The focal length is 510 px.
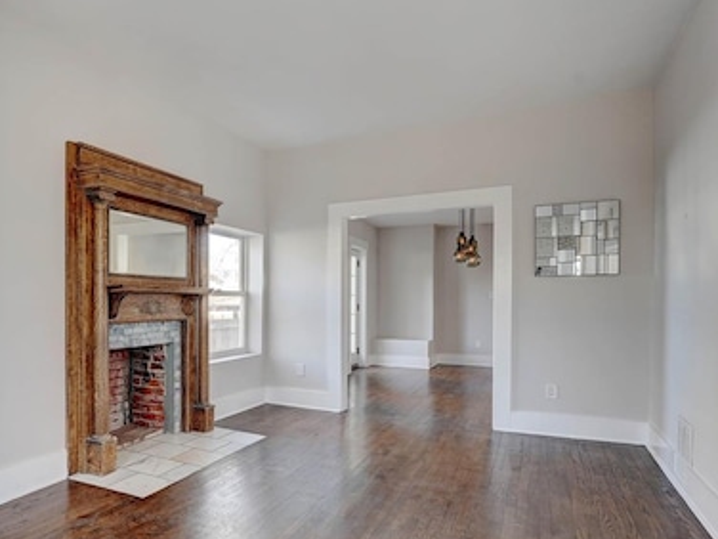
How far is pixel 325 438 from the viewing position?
421 cm

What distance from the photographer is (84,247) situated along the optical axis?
9.89ft

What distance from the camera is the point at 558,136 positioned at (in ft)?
15.8

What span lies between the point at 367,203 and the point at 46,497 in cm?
384

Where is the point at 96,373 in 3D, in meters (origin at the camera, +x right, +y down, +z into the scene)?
(-1.71, 0.67, 3.00)

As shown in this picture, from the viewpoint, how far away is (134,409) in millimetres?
4071

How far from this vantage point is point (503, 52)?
378cm

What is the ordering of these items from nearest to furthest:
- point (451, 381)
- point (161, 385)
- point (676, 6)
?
point (676, 6), point (161, 385), point (451, 381)

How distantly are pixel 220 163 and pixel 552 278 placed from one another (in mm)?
3152

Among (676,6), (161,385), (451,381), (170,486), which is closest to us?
(170,486)

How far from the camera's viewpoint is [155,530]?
2286 millimetres

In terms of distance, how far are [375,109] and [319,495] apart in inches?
128

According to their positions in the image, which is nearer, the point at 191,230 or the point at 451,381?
the point at 191,230

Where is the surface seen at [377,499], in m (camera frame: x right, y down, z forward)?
(0.08, 1.34, 2.93)

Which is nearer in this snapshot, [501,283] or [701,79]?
[701,79]

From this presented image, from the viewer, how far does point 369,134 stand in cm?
532

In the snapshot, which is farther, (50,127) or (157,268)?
(157,268)

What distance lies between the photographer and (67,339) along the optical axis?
2.97 m

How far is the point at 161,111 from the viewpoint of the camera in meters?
4.01

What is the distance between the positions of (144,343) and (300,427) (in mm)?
1683

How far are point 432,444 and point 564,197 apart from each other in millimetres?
2338

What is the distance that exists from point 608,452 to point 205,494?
10.1 ft

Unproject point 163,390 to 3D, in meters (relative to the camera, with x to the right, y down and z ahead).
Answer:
(-1.69, 1.04, 4.05)
